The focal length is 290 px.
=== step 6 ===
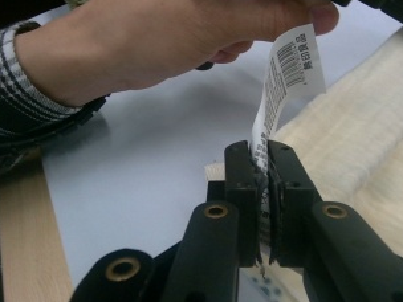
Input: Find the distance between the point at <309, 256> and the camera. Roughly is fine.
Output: 7 centimetres
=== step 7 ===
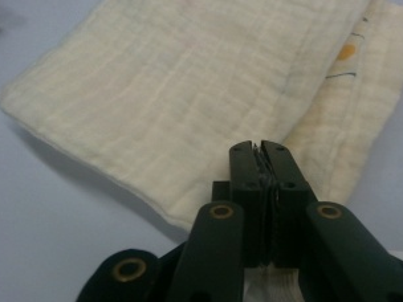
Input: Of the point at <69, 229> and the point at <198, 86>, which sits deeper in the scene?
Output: The point at <198, 86>
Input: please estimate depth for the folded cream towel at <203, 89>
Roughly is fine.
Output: 15 centimetres
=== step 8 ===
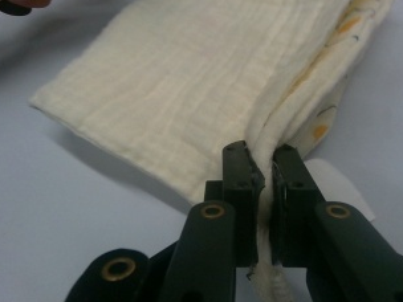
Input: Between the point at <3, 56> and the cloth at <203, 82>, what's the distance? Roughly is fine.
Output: 18 centimetres
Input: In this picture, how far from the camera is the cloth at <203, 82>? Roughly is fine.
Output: 17 centimetres
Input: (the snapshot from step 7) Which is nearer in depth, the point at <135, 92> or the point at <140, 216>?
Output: The point at <140, 216>
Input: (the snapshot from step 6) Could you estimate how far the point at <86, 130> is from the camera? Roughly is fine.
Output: 25 centimetres
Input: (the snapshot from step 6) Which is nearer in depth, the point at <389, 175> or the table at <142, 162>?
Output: The point at <389, 175>
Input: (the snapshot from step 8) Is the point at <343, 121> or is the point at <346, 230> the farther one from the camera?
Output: The point at <343, 121>
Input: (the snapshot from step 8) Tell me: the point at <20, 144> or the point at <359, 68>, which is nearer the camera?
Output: The point at <359, 68>
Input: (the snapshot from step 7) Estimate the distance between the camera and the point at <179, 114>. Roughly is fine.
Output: 14 centimetres
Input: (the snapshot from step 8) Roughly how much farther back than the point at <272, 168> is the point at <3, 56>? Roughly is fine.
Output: 15 centimetres
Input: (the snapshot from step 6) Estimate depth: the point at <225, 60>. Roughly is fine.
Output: 19 centimetres
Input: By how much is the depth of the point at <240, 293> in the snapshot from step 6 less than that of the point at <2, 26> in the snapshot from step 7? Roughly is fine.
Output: 5 centimetres
